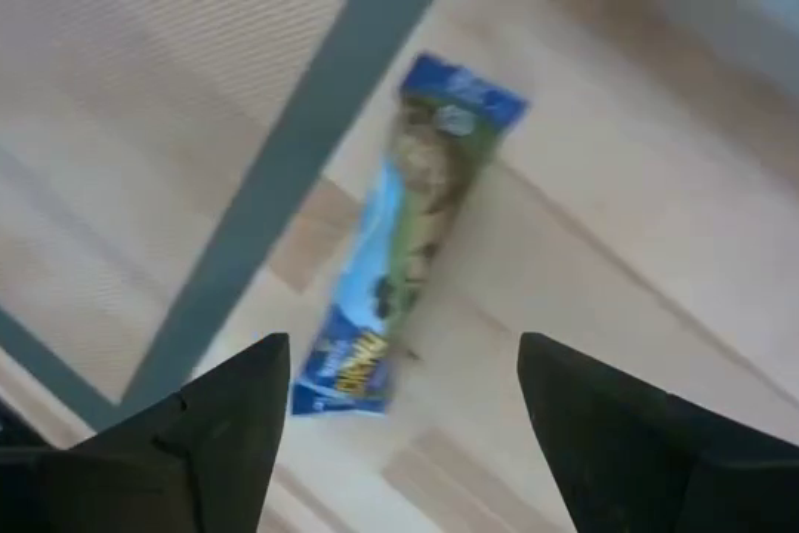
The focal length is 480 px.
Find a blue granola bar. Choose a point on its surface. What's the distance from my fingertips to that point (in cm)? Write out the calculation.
Where the fingertips would meet: pixel (405, 351), depth ≈ 10.9 cm
Blue granola bar: pixel (406, 239), depth ≈ 15.8 cm
Ahead = object depth - fingertip depth = 15.8 - 10.9 = 4.9 cm
Right of the fingertips ≈ 0.5 cm
Down from the fingertips ≈ -2.8 cm
Distance = sqrt(ahead^2 + right^2 + down^2) = sqrt(4.9^2 + 0.5^2 + (-2.8)^2) = 5.7 cm
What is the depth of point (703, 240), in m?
0.148
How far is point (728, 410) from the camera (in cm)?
16.0
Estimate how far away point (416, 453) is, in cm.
20.0
